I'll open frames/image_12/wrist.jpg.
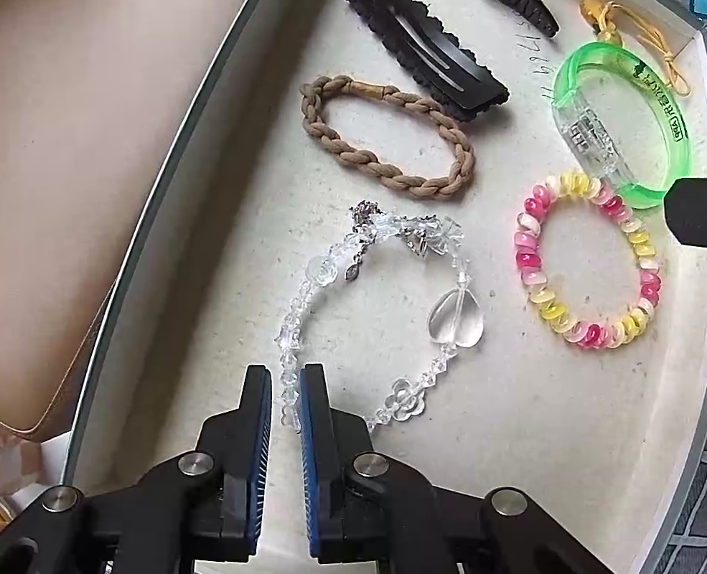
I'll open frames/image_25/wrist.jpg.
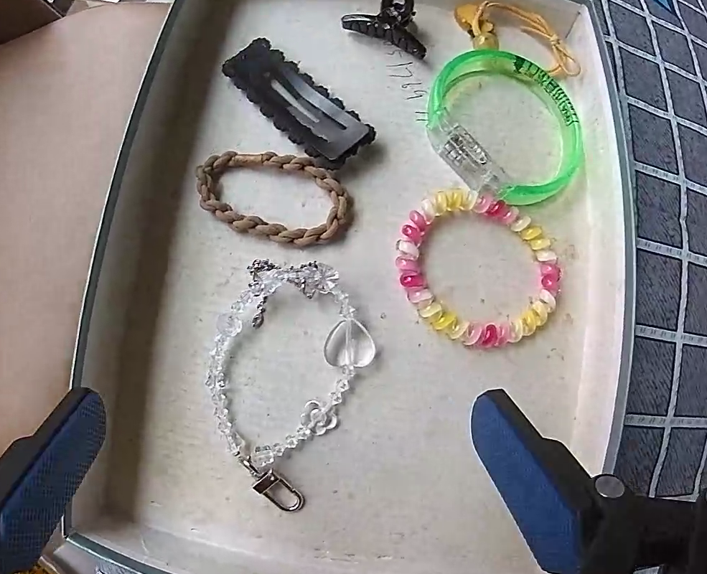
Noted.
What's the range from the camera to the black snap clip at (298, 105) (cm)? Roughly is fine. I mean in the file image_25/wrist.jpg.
18

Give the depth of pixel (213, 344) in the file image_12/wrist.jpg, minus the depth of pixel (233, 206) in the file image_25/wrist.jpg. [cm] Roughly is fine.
-4

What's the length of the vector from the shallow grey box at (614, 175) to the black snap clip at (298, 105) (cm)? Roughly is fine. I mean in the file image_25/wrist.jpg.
15

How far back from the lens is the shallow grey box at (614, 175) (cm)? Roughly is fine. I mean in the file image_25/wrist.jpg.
17

